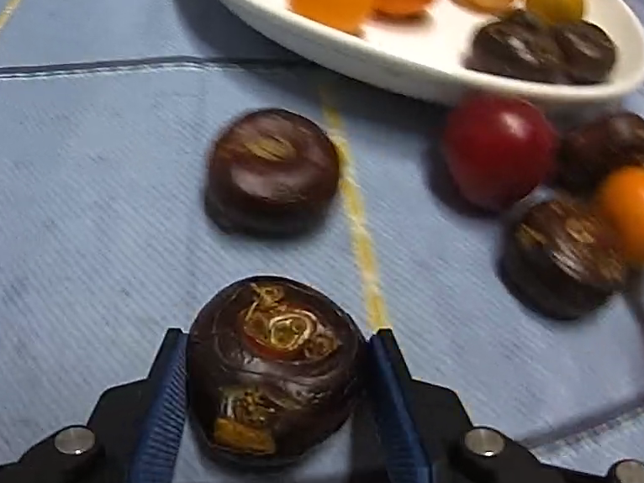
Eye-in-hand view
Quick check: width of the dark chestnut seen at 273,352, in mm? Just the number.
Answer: 38
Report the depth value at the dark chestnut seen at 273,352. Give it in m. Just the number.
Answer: 0.108
